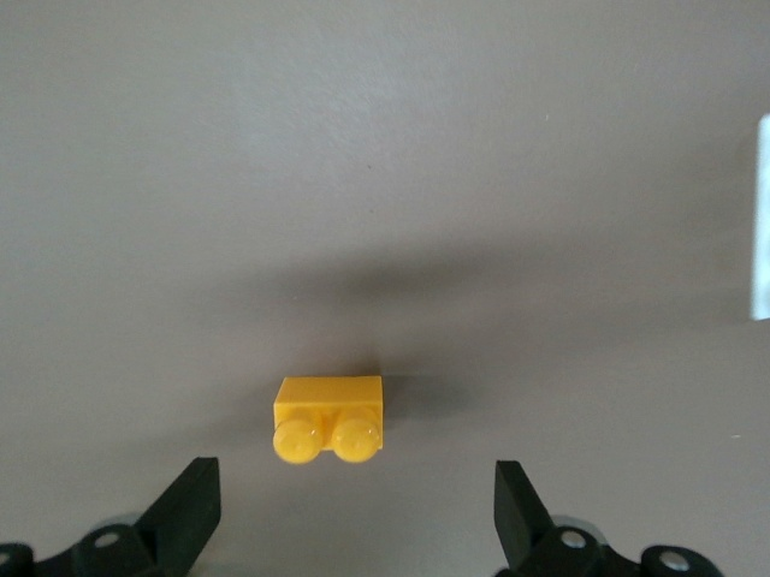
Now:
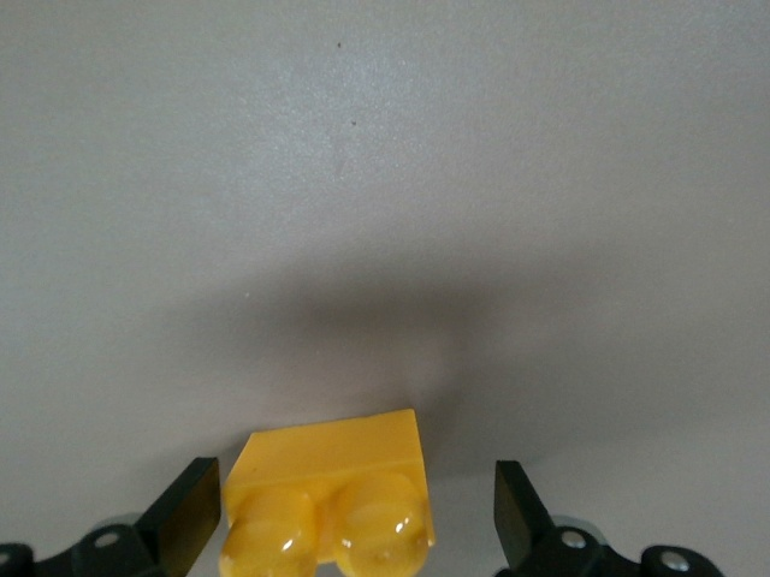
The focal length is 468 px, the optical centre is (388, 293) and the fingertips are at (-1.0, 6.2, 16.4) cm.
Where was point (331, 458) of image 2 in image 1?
[333, 396]
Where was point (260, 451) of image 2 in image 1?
[292, 387]
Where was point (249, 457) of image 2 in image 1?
[286, 389]
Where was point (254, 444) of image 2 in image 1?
[288, 383]
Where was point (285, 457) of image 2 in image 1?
[306, 392]
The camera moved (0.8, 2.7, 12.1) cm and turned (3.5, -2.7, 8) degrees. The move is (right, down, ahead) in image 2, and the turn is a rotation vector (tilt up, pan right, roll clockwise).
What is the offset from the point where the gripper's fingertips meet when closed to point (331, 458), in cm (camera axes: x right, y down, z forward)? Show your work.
Match in image 1: (333, 396)
Lens distortion: small
With the camera's turn undone = (333, 396) rotated by (-3.5, 2.7, -8) degrees = (372, 431)
Disparity in x = 372 - 331 = 41 px
Pixels from centre = 372 - 388 = -16 px
Depth = (focal length * move right - pixels from centre * move ahead) / disparity = (468 * 0.8 - (-16) * 12.1) / 41 = (374.4 - (-193.6)) / 41 = 568 / 41 = 13.9 cm
Right of the camera = (x - centre x) * depth / focal length = (331 - 388) * 13.9 / 468 = -1.7 cm
Down from the camera = (y - centre y) * depth / focal length = (458 - 293) * 13.9 / 468 = 4.9 cm
Offset = (right, down, depth) - fingertips = (-1.7, 4.9, 13.9) - (-1.0, 6.2, 16.4) = (-0.7, -1.3, -2.5) cm
If I closed now, would that point be between the fingertips? maybe
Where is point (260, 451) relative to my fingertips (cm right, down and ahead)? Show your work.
Match in image 1: (292, 387)
Lens distortion: small
With the camera's turn undone = (292, 387) rotated by (-3.5, 2.7, -8) degrees = (330, 427)
Disparity in x = 330 - 260 = 70 px
Pixels from centre = 330 - 388 = -58 px
Depth = (focal length * move right - pixels from centre * move ahead) / disparity = (468 * 0.8 - (-58) * 12.1) / 70 = (374.4 - (-701.8)) / 70 = 1076.2 / 70 = 15.4 cm
Right of the camera = (x - centre x) * depth / focal length = (260 - 388) * 15.4 / 468 = -4.2 cm
Down from the camera = (y - centre y) * depth / focal length = (451 - 293) * 15.4 / 468 = 5.2 cm
Offset = (right, down, depth) - fingertips = (-4.2, 5.2, 15.4) - (-1.0, 6.2, 16.4) = (-3.2, -1.0, -1.0) cm
If I closed now, would that point be between the fingertips? maybe
